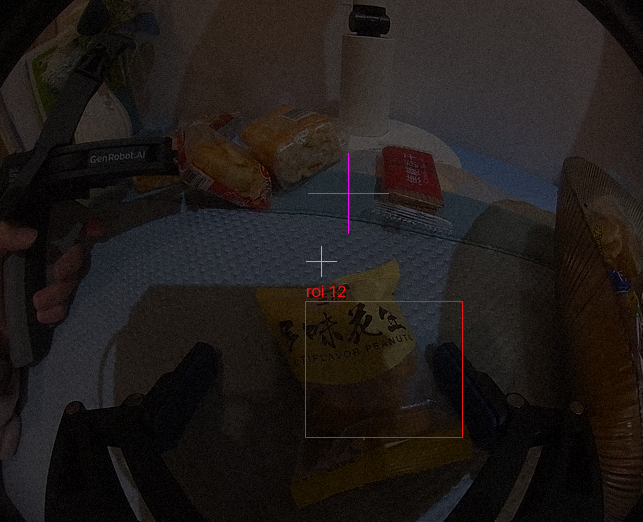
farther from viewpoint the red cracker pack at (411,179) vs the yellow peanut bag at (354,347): the red cracker pack
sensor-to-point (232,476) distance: 71 millimeters
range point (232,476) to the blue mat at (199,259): 113 millimeters
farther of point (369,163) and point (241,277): point (369,163)
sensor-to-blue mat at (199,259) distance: 136 millimeters
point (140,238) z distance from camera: 149 millimeters
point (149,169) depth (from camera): 111 millimeters
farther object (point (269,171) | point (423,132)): point (423,132)
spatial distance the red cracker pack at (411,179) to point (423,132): 138 millimeters
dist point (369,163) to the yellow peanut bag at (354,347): 130 millimeters
